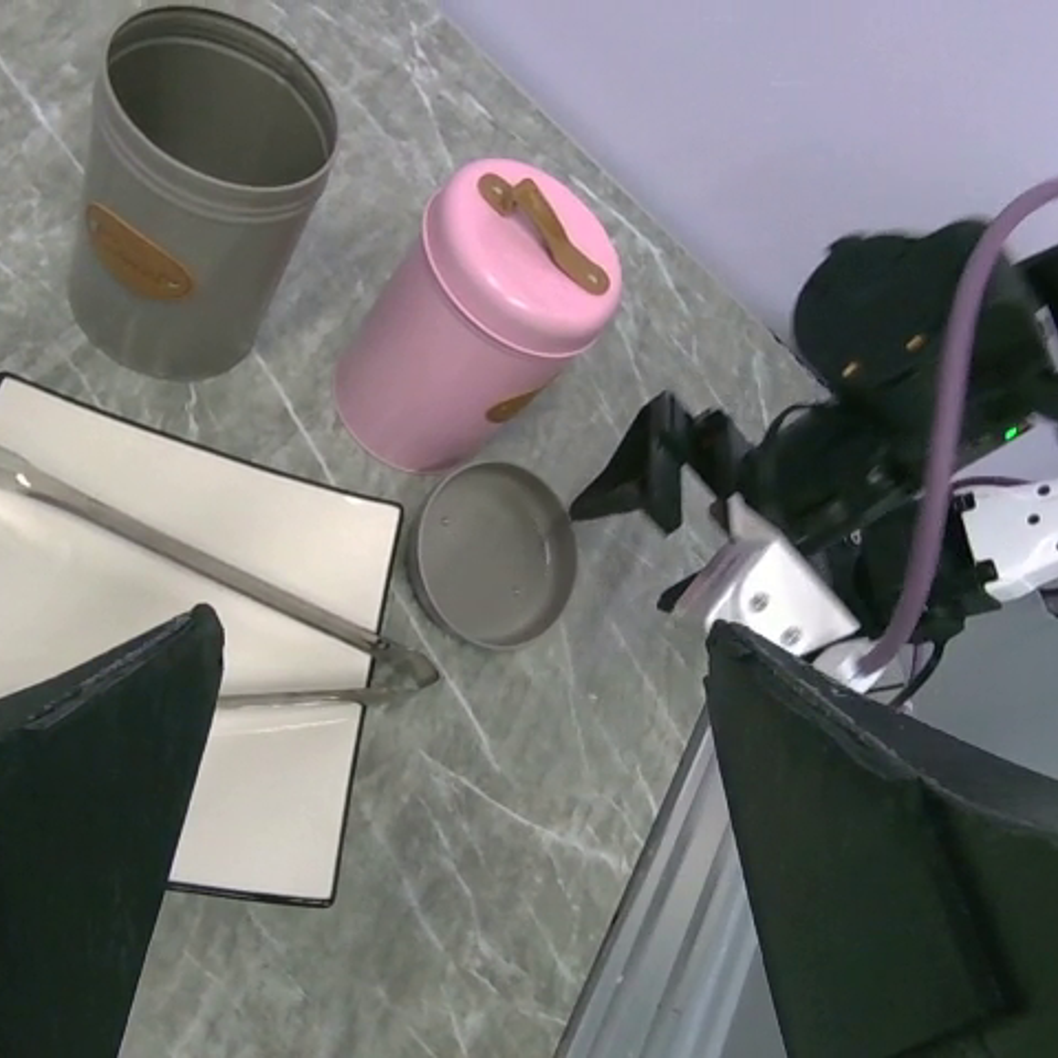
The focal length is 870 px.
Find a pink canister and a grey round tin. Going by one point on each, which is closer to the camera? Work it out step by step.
Pink canister: at (477, 309), depth ≈ 41.0 cm
Grey round tin: at (206, 188), depth ≈ 35.7 cm
Compare the depths: 35.7 < 41.0
Closer to the camera: grey round tin
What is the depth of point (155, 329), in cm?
44.2
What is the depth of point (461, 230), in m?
0.40
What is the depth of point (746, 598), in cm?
32.1
